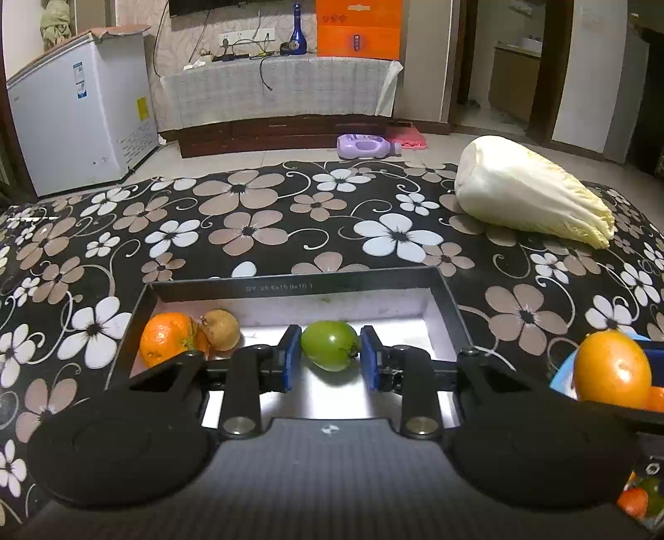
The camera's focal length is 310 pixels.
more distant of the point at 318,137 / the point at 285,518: The point at 318,137
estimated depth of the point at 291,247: 0.26 m
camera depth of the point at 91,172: 1.29 m
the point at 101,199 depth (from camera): 0.33 m
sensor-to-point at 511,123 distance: 2.45 m
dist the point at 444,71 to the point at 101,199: 2.02 m
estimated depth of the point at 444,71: 1.64 m
